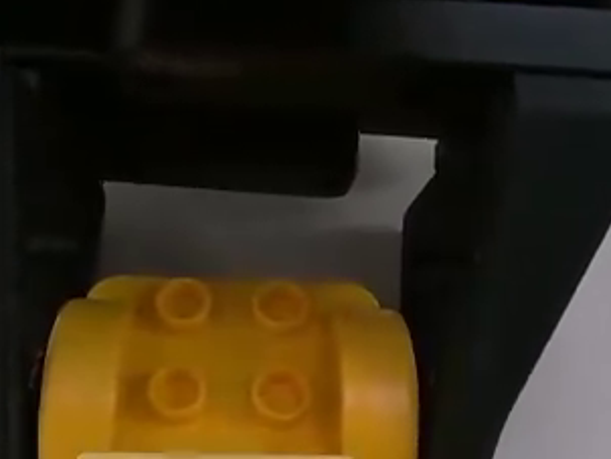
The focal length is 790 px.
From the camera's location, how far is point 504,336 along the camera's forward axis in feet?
0.350

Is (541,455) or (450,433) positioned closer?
(450,433)

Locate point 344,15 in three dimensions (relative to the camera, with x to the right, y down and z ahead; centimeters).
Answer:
(0.4, -2.5, 9.6)

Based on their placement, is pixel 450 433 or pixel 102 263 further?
pixel 102 263

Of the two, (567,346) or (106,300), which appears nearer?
(106,300)

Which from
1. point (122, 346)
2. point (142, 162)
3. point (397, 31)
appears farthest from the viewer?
point (142, 162)

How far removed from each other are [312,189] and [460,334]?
52 mm

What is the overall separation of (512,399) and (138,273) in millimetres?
83

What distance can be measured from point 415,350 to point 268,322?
0.96 inches

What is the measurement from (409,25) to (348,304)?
48mm

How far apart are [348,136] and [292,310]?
3.7 centimetres

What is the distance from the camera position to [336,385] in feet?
0.378

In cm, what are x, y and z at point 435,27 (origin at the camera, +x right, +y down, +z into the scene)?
(1.5, -2.4, 9.7)

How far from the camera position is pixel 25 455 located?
113 millimetres

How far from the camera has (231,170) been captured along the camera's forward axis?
0.476 feet

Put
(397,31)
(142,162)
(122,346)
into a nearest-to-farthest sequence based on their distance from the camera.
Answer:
(397,31) < (122,346) < (142,162)

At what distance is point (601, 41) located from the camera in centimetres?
9.9

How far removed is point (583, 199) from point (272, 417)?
51mm

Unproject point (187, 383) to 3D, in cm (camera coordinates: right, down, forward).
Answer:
(-1.8, 2.3, 11.7)

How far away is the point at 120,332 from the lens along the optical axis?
117 millimetres

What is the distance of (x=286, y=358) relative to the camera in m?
0.123

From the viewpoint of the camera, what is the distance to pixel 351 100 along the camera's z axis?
109 mm

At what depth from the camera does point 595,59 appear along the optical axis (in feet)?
0.323
